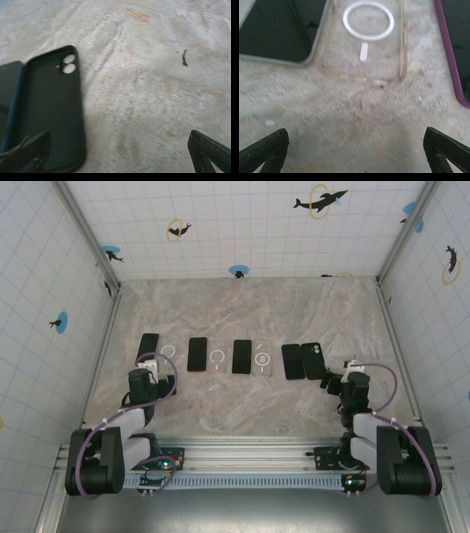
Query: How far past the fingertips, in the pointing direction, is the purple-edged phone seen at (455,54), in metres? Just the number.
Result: 0.063
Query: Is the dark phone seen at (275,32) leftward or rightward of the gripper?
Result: left
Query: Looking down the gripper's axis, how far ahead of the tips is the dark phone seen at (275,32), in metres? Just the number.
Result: 0.065
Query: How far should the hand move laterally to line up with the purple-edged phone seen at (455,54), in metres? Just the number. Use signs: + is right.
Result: 0.095
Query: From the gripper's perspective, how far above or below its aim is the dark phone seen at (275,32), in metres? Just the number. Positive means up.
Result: 0.059
